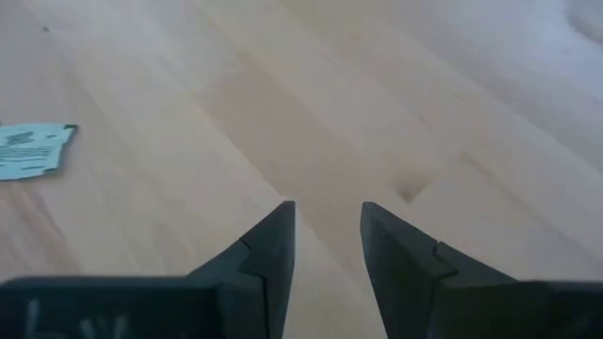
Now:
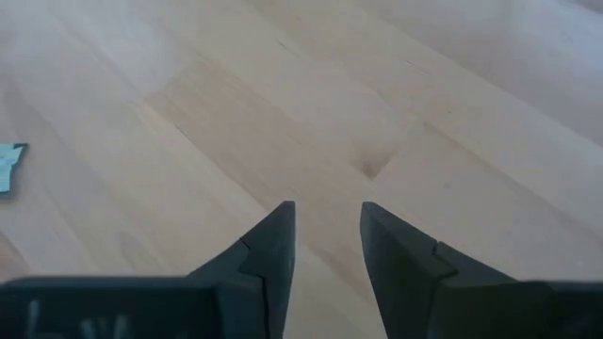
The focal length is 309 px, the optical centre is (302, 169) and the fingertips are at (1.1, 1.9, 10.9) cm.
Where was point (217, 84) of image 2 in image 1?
[262, 90]
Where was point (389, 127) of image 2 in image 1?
[428, 153]
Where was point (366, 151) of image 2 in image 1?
[404, 173]
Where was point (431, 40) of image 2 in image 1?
[473, 73]
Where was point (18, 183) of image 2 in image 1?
[66, 162]
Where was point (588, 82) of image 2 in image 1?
out of view
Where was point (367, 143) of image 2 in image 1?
[406, 166]
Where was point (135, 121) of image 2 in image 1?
[182, 117]
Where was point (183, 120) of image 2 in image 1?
[227, 120]
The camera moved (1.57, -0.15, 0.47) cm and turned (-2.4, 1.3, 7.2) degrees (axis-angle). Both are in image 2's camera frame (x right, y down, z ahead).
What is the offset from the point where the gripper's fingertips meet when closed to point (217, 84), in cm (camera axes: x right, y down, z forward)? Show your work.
Match in image 1: (262, 90)
Lens distortion: small
With the camera's turn undone = (262, 90) rotated by (2.4, -1.3, -7.2) degrees = (244, 82)
Shift in x = 244 − 217 = 27 px
Pixels from centre = 244 − 302 = -58 px
Depth = (focal length × move right − pixels from centre × move ahead) / shift = (309 × 1.57 − (-58) × 0.47) / 27 = (485.13 − (-27.26)) / 27 = 512.39 / 27 = 19.0 cm
Right of the camera = (x − centre x) × depth / focal length = (217 − 302) × 19.0 / 309 = -5.2 cm
Down from the camera = (y − centre y) × depth / focal length = (84 − 169) × 19.0 / 309 = -5.2 cm
From the fingertips = (right, down, depth) − fingertips = (-5.2, -5.2, 19.0) − (1.1, 1.9, 10.9) = (-6.3, -7.1, 8.1) cm
Between the fingers? no
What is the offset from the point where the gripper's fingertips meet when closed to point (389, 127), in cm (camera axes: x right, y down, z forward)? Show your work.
Match in image 1: (428, 153)
Lens distortion: small
With the camera's turn undone = (428, 153) rotated by (2.4, -1.3, -7.2) degrees = (417, 125)
Shift in x = 417 − 389 = 28 px
Pixels from centre = 417 − 302 = 115 px
Depth = (focal length × move right − pixels from centre × move ahead) / shift = (309 × 1.57 − 115 × 0.47) / 28 = (485.13 − 54.05) / 28 = 431.08 / 28 = 15.4 cm
Right of the camera = (x − centre x) × depth / focal length = (389 − 302) × 15.4 / 309 = 4.3 cm
Down from the camera = (y − centre y) × depth / focal length = (127 − 169) × 15.4 / 309 = -2.1 cm
From the fingertips = (right, down, depth) − fingertips = (4.3, -2.1, 15.4) − (1.1, 1.9, 10.9) = (3.2, -4.0, 4.5) cm
Between the fingers? no
